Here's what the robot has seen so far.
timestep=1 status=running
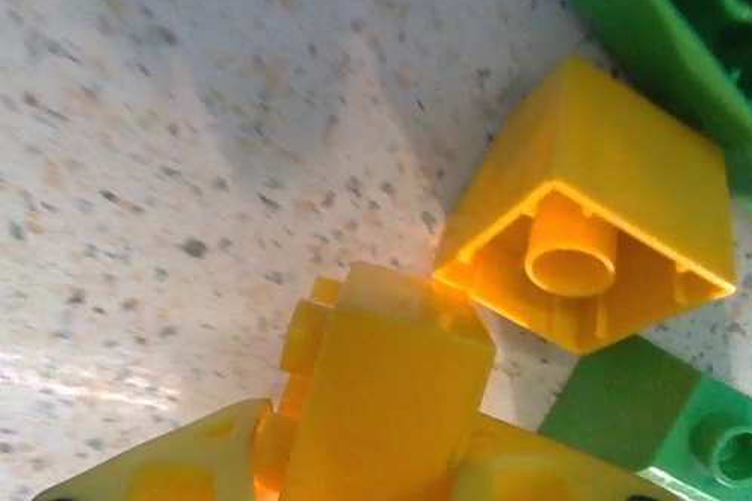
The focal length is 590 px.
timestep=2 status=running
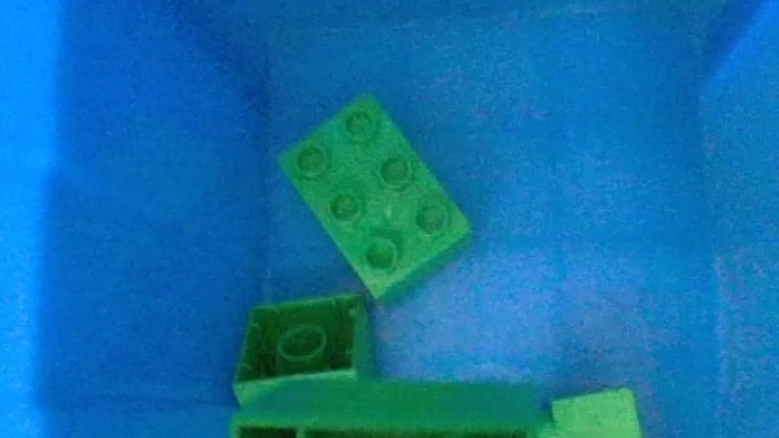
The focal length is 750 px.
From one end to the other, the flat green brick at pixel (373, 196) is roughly 5 cm.
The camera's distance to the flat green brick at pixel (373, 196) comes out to 20 cm.
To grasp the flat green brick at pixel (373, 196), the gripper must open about 3 cm.
